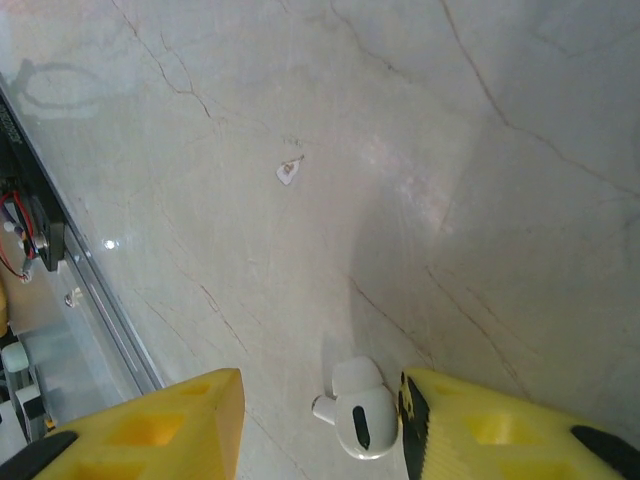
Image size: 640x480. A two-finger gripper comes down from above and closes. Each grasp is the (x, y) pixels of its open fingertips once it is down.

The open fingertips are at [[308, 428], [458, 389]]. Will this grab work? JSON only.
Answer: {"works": true}

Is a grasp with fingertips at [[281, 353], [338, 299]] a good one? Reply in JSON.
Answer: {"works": false, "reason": "misses"}

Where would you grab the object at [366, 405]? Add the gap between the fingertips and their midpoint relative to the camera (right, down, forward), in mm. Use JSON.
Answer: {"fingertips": [[331, 425], [421, 407]], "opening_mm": 35, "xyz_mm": [14, 45, 100]}

